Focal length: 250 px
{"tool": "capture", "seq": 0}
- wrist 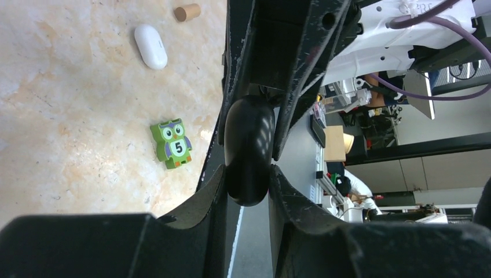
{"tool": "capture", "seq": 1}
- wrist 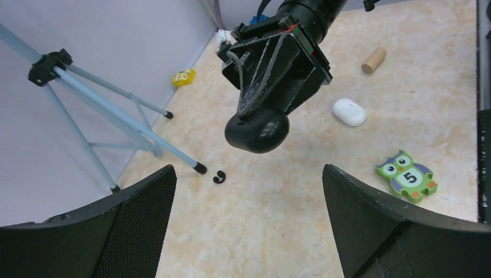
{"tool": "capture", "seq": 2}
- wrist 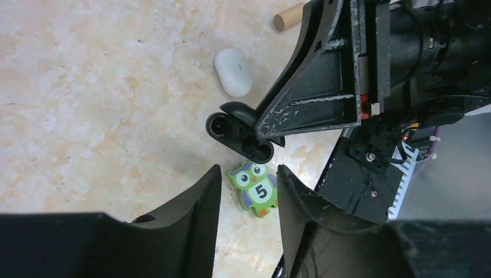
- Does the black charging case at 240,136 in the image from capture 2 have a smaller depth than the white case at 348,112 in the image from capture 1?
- Yes
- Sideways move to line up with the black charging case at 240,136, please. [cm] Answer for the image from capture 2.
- 0.8cm to the left
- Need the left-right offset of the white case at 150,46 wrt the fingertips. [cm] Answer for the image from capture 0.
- 14.5cm to the left
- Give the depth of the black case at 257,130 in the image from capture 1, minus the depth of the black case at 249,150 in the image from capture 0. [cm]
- 6.6cm
